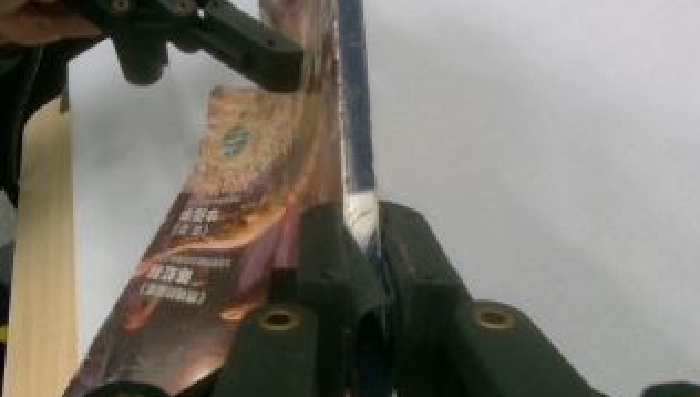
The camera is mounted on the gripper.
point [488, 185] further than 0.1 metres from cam Yes.
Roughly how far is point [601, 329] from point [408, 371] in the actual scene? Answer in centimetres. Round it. 11 centimetres.
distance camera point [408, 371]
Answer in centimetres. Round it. 8 centimetres.
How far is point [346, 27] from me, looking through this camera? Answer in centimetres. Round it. 10 centimetres.
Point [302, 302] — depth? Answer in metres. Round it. 0.07 metres.
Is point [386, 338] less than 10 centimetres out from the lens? Yes.
